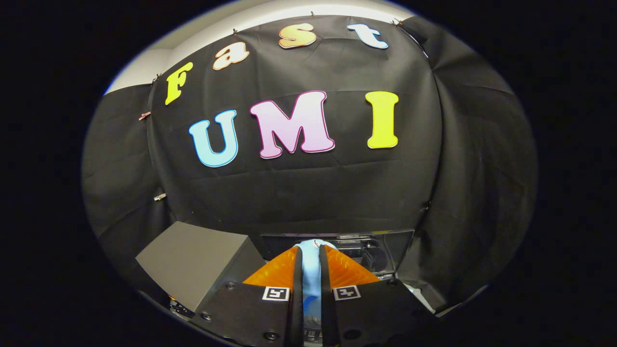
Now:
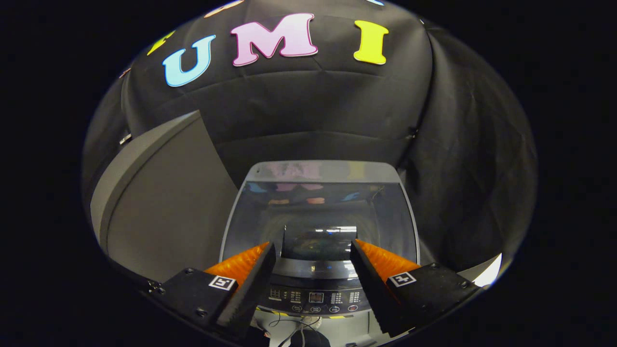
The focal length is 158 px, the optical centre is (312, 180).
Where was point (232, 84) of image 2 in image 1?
[261, 176]
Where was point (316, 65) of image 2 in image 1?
[334, 161]
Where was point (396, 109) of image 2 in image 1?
[409, 188]
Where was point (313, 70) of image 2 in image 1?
[332, 166]
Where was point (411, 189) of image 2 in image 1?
[425, 252]
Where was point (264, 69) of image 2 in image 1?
[288, 163]
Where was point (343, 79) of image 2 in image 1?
[360, 171]
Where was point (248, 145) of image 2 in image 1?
[278, 227]
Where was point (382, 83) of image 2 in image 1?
[395, 167]
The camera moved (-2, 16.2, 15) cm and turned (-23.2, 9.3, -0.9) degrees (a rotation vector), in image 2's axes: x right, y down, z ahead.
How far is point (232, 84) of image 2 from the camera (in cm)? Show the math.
Same point in image 1: (261, 176)
Lens distortion: too large to triangulate
Depth ≈ 50.5 cm
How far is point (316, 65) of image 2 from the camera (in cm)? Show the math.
Same point in image 1: (334, 161)
Lens distortion: too large to triangulate
Depth ≈ 49.0 cm
